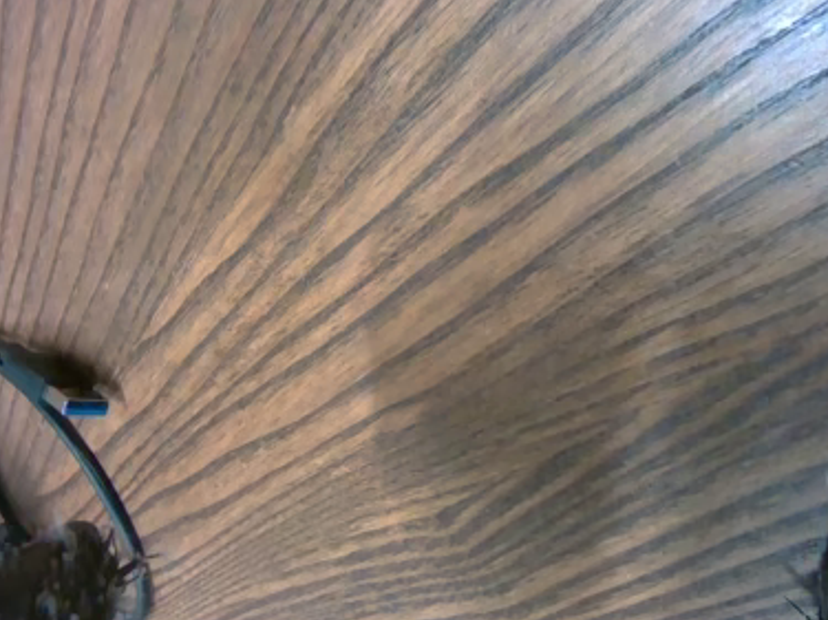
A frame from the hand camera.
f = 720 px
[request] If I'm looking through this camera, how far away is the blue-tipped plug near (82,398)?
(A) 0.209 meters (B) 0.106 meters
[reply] A
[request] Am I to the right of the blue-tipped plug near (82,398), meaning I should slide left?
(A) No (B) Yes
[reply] B
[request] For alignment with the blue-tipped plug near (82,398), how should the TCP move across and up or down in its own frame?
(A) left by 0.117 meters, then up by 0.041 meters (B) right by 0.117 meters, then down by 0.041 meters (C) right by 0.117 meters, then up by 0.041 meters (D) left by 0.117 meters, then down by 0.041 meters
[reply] D
